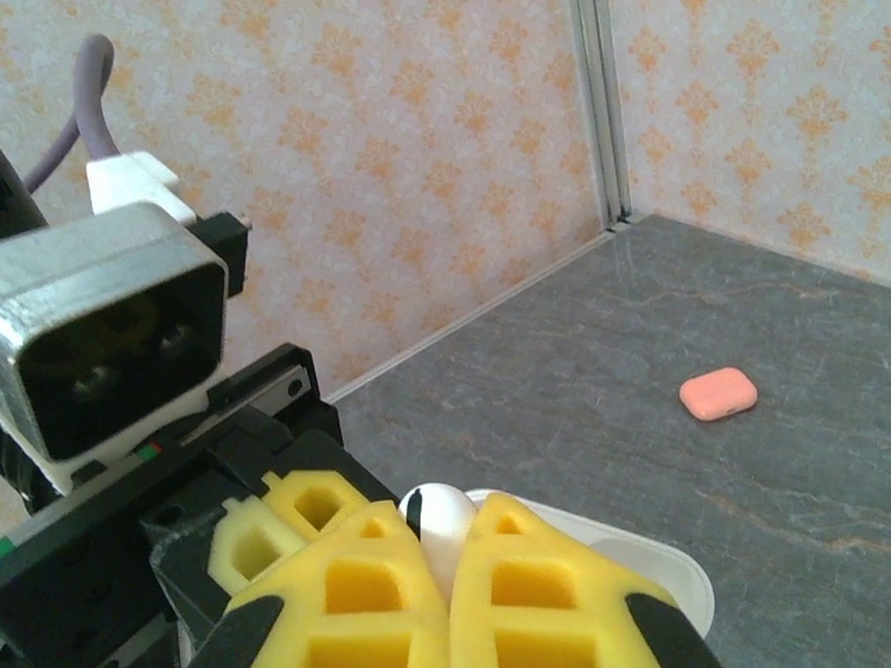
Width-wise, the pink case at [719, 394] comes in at 43mm.
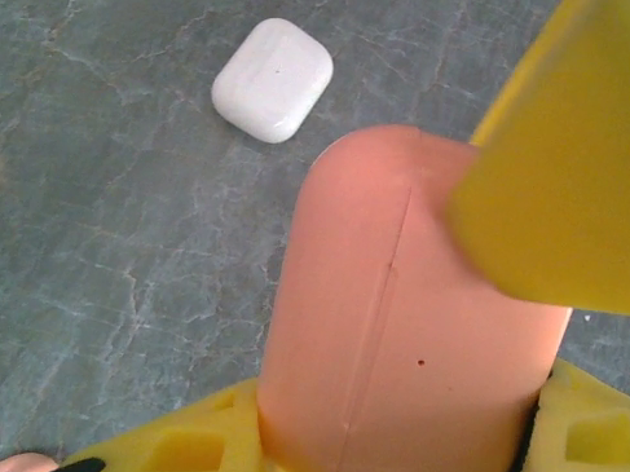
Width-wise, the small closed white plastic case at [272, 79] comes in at 44mm.
